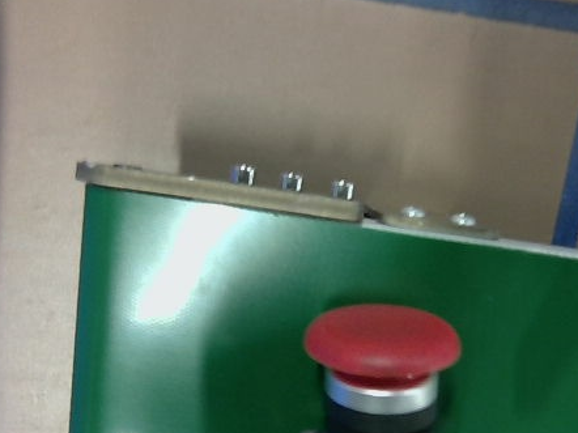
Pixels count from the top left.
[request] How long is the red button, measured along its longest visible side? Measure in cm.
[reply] Around 4.3 centimeters.
